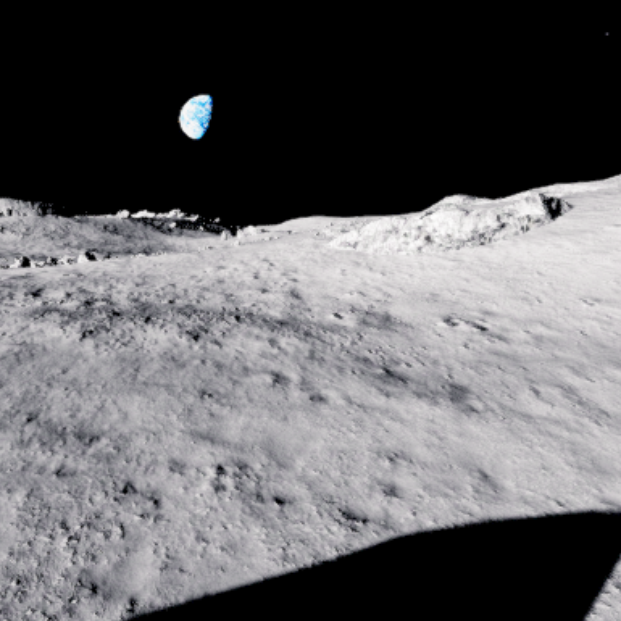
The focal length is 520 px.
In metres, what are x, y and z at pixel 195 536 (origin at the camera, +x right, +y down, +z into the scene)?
(-1.78, 3.52, 8.84)

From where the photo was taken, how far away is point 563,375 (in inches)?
592

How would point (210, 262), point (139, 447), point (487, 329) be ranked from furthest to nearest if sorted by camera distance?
1. point (210, 262)
2. point (487, 329)
3. point (139, 447)

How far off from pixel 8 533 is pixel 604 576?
9.12 meters

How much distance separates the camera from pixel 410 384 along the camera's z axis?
14660 millimetres

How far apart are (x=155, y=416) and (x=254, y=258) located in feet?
85.0

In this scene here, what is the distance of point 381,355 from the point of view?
16.8 m

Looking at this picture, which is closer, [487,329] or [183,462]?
[183,462]

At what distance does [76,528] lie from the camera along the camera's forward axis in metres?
8.93

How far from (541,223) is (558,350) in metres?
17.0

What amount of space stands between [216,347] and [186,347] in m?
0.98

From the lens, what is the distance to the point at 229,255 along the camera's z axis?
40789 mm

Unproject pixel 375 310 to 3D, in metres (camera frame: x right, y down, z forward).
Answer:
(2.77, -0.07, 21.82)

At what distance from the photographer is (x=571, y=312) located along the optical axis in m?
19.5

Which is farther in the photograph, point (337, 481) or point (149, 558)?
point (337, 481)

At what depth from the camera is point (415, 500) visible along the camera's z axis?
9.81m

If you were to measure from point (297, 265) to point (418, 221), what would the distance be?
8.17 meters

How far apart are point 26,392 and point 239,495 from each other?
22.7 feet

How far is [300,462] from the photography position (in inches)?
431

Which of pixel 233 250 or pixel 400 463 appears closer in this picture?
pixel 400 463

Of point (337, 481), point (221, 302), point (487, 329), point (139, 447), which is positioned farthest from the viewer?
point (221, 302)

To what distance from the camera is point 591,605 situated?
757 cm

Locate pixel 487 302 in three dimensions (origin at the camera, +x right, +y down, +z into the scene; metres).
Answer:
(7.54, -0.39, 21.51)
